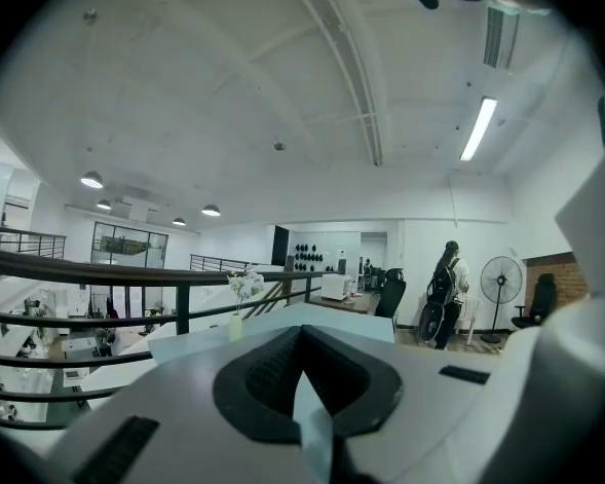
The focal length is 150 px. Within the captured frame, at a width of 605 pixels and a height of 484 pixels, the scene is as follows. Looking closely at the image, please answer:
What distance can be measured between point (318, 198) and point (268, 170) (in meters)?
1.647

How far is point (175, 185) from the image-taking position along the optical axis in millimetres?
4312

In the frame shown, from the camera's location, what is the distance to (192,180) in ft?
13.689

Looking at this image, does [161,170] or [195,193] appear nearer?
[161,170]

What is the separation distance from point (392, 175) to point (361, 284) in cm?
435.8

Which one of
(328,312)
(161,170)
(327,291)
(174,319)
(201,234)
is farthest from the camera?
(201,234)

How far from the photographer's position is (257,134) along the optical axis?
268.4 centimetres

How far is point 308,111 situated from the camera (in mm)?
2168

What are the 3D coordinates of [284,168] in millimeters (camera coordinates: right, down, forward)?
(-476, -1956, 3851)

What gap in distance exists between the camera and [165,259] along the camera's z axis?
17.343ft

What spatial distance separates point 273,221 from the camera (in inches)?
163.85

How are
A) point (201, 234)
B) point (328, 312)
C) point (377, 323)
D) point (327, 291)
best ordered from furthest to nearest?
point (201, 234), point (327, 291), point (328, 312), point (377, 323)

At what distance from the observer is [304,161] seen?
355.0 centimetres

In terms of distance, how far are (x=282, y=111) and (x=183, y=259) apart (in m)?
6.954

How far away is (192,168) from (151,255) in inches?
179.32

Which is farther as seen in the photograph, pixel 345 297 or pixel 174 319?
pixel 345 297

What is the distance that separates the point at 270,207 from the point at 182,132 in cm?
282.8

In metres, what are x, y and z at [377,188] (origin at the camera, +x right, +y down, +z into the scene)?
(1.559, -1.113, 2.979)

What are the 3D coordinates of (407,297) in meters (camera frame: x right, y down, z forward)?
(2.028, 1.058, 2.587)

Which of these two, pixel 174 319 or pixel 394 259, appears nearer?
pixel 174 319

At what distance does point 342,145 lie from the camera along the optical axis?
2887 millimetres

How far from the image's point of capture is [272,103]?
1930 mm

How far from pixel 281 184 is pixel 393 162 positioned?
2.807 meters
